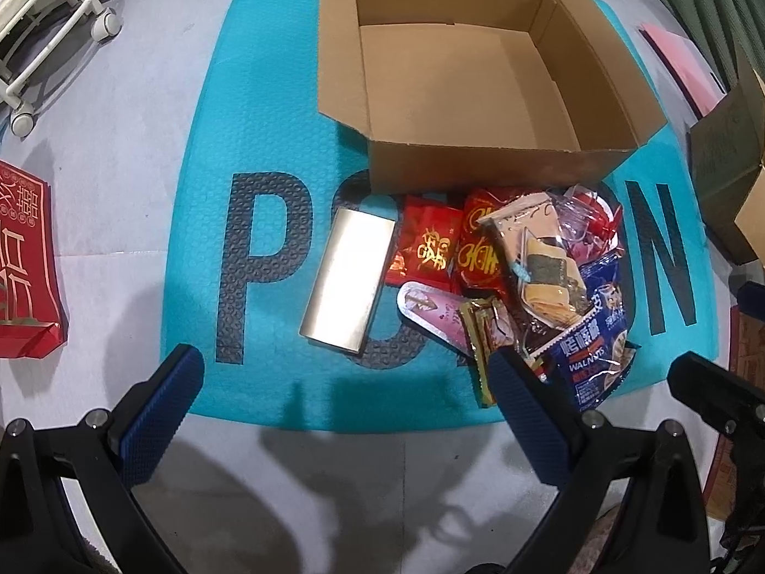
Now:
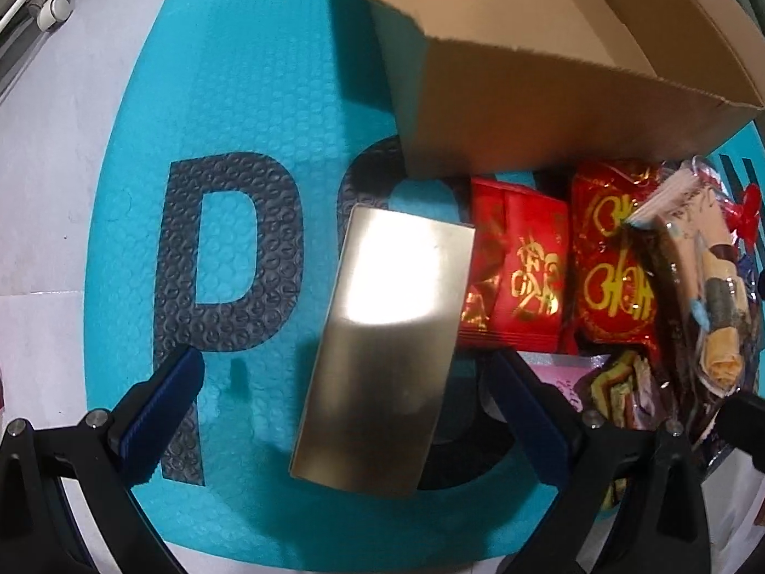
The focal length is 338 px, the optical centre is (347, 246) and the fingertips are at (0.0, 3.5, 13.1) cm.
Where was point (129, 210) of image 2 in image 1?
[205, 201]
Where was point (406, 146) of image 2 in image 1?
[371, 178]
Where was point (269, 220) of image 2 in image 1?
[293, 212]
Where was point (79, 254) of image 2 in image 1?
[162, 227]
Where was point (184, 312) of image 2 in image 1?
[241, 260]
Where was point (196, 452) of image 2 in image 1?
[240, 342]
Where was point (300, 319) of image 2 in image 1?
[308, 265]
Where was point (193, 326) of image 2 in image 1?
[247, 268]
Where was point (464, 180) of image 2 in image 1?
[403, 196]
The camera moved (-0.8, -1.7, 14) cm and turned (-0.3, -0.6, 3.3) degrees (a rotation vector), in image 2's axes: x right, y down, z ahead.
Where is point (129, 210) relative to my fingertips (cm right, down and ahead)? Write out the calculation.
Match in image 1: (205, 201)
Lens distortion: too large to triangulate
Estimated depth ≈ 17.7 cm
Right of the camera ≈ -13.6 cm
Down from the camera ≈ -2.3 cm
Offset = (right, down, depth) − fingertips = (-13.6, -2.3, 17.7) − (0.0, 3.5, 13.1) = (-13.6, -5.8, 4.6) cm
If I closed now, would that point be between the fingertips? no
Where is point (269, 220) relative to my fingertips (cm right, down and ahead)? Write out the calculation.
Match in image 1: (293, 212)
Lens distortion: small
With the camera's turn undone = (293, 212) rotated by (0.3, 0.6, -3.3) degrees = (295, 213)
Shift in x = 295 − 269 = 26 px
Pixels from centre = 295 − 347 = -52 px
Depth = (focal length × move right − pixels from centre × move ahead) / shift = (338 × (-0.8) − (-52) × 14) / 26 = (-270.4 − (-728)) / 26 = 457.6 / 26 = 17.6 cm
Right of the camera = (x − centre x) × depth / focal length = (269 − 347) × 17.6 / 338 = -4.1 cm
Down from the camera = (y − centre y) × depth / focal length = (220 − 246) × 17.6 / 338 = -1.4 cm
Offset = (right, down, depth) − fingertips = (-4.1, -1.4, 17.6) − (0.0, 3.5, 13.1) = (-4.1, -4.9, 4.5) cm
If I closed now, would that point be between the fingertips? no
